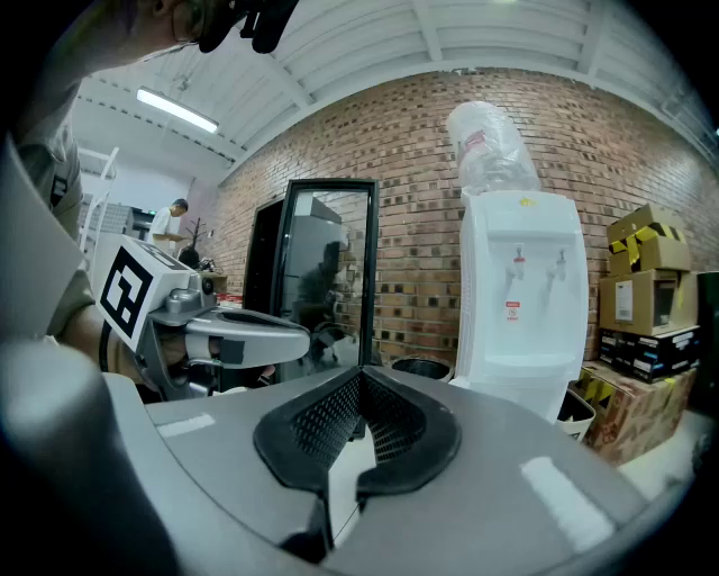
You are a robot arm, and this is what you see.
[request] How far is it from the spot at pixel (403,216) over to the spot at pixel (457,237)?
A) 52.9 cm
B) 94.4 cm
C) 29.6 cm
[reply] C
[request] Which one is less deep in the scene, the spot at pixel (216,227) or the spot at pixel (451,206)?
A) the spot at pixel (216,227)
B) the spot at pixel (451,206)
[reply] B
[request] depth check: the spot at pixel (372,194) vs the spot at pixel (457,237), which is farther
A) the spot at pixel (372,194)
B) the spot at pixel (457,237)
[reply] B
